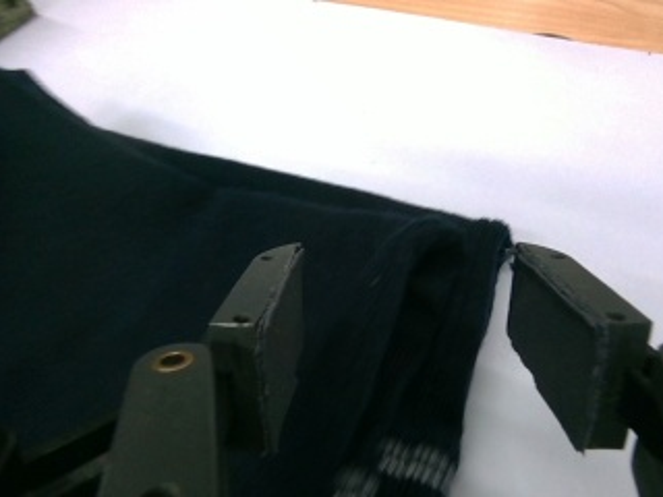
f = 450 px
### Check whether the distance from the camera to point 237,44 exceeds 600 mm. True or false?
false

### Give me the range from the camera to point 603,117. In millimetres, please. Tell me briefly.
From the lens, point 603,117 is about 194 mm away.

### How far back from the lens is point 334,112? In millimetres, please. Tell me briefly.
From where the picture was taken, point 334,112 is about 229 mm away.

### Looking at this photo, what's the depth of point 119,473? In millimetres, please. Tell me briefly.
The distance between the lens and point 119,473 is 53 mm.

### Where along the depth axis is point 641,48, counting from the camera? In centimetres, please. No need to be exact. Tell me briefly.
From where the picture was taken, point 641,48 is about 25 cm away.

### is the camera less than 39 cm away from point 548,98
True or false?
true

